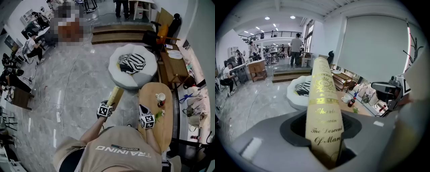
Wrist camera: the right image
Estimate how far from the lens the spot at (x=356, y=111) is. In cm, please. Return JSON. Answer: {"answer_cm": 52.7}
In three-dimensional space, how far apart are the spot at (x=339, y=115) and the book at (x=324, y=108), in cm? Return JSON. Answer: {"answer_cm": 2.7}
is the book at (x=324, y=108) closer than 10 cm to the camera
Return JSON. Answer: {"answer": true}
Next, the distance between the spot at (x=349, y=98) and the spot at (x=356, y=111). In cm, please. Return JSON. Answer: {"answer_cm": 20.2}
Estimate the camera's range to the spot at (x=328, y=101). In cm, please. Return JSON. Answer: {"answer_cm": 7.0}
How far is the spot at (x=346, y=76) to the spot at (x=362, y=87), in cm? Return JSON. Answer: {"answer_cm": 45.0}
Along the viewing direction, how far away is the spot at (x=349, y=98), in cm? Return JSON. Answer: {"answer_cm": 65.6}
